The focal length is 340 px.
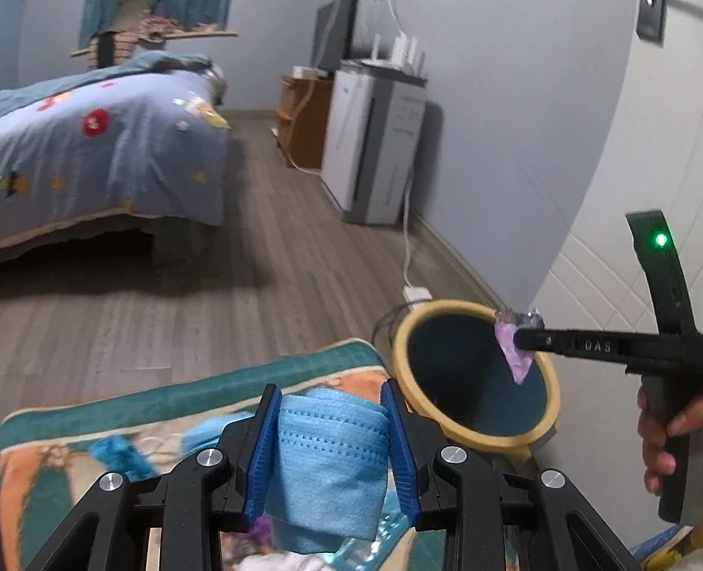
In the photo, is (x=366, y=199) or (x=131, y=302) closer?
(x=131, y=302)

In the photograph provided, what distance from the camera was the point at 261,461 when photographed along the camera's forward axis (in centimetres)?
7.3

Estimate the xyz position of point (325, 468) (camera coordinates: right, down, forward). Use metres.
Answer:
(-0.007, 0.051, 0.084)

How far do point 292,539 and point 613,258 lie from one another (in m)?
0.597

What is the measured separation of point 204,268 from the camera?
90.9 centimetres

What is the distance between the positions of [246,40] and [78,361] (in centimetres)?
308.9

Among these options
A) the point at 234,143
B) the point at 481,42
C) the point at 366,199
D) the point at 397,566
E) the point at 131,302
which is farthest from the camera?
the point at 234,143

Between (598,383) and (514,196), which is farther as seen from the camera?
(514,196)

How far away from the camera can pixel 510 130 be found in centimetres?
80.5

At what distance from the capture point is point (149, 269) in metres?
0.858

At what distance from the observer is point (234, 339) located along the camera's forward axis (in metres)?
0.724

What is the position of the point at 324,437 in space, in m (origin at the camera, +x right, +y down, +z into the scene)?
(-0.007, 0.043, 0.090)

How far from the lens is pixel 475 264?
101.5 centimetres

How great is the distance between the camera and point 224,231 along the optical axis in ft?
3.563

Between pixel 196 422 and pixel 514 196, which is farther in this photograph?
pixel 514 196

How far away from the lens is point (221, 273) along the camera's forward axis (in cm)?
90.5

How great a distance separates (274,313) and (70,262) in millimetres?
720

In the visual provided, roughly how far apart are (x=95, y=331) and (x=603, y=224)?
1.083 m

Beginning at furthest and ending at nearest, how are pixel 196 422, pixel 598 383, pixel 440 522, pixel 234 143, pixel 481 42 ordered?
pixel 234 143 → pixel 481 42 → pixel 598 383 → pixel 196 422 → pixel 440 522

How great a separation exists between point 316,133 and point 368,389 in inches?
60.43

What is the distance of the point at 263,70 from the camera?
2.690 metres

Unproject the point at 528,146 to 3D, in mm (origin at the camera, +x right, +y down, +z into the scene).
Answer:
(470, -375, 758)

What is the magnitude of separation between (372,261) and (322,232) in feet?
0.724
